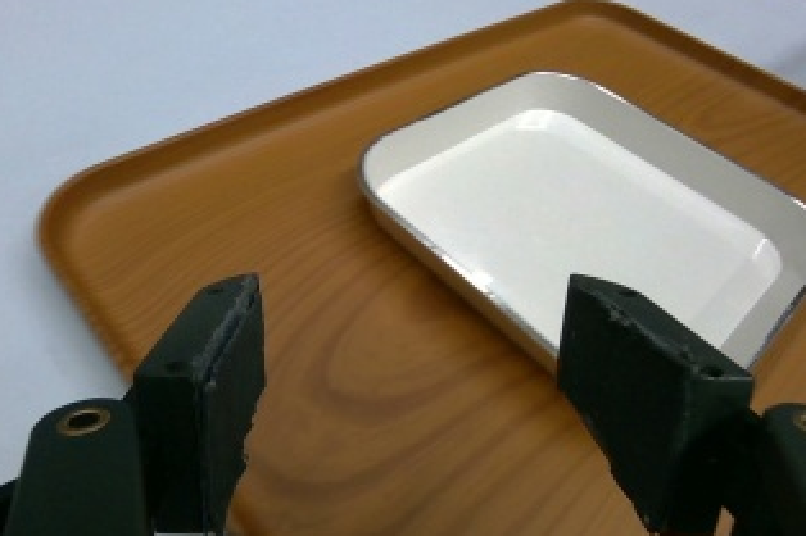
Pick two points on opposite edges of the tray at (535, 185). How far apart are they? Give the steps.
Real size ≈ 16.8 cm
Opposite edges: (400, 128), (768, 338)
Apparent size = √((768 − 400)² + (338 − 128)²) = 424 px
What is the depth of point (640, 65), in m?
0.343
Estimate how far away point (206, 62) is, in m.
0.302
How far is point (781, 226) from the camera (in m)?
0.240
